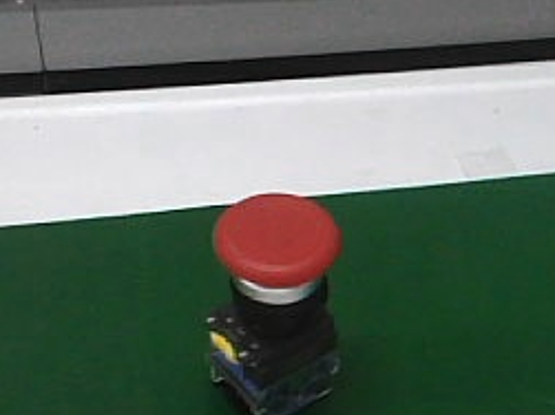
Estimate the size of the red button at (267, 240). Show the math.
True size: about 3.7 cm
Opposite edges: (215, 240), (339, 240)
Apparent size = 339 - 215 = 124 px
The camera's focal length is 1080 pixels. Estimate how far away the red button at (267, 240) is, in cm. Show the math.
Depth = focal length * true size / apparent size = 1080 * 3.7 / 124 = 32.2 cm
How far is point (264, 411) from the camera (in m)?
0.355
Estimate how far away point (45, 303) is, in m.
0.398
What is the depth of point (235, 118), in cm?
58.3
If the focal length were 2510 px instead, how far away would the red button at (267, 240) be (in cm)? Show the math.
Depth = focal length * true size / apparent size = 2510 * 3.7 / 124 = 74.9 cm
